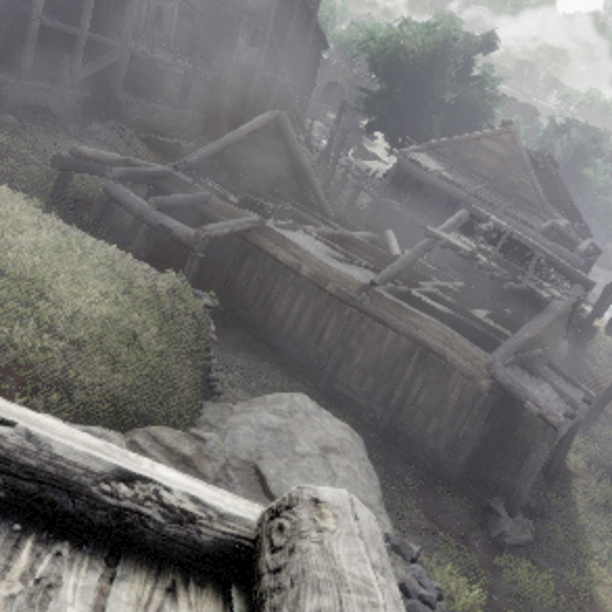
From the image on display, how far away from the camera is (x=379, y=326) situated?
2026 cm

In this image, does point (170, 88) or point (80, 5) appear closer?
point (80, 5)

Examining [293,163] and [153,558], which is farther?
[293,163]

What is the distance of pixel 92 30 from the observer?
34.8 m

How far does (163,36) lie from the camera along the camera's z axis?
126 feet

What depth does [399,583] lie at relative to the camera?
13.0 meters

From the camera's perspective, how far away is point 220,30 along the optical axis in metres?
42.2

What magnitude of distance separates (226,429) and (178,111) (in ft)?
85.8

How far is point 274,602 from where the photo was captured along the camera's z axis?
1.99 meters

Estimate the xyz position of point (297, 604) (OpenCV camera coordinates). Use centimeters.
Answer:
(-2, 90, 191)

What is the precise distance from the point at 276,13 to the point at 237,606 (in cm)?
4865

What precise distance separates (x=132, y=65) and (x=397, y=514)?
98.1 ft

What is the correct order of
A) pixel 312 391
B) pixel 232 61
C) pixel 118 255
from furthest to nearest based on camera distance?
1. pixel 232 61
2. pixel 312 391
3. pixel 118 255

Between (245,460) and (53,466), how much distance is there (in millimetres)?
12483

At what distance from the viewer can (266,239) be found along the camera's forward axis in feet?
73.8

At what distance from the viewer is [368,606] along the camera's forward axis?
6.14ft

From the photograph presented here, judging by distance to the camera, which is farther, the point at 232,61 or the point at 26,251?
the point at 232,61

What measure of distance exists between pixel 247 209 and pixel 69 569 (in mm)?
21904

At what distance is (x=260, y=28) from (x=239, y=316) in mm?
25761

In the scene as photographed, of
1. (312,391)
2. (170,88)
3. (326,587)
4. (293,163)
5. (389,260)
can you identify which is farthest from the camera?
(170,88)

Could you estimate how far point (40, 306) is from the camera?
40.3ft

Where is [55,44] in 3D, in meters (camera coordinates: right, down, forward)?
(-11.44, -11.81, 33.75)

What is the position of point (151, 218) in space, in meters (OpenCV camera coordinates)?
(-4.82, -2.65, 22.14)
